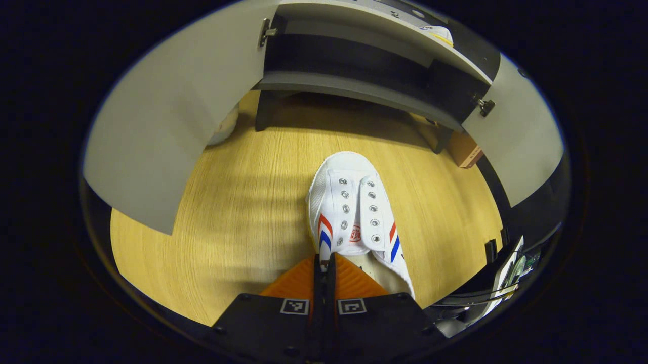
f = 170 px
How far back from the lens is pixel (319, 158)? 10.4 inches or so.
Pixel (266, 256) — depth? It's about 6.6 inches away.
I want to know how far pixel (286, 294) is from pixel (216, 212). My estimate is 6.5 inches.
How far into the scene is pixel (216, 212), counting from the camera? It's 7.1 inches away.
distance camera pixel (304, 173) About 9.5 inches.
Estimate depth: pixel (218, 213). Pixel (218, 213) sits about 7.1 inches away.
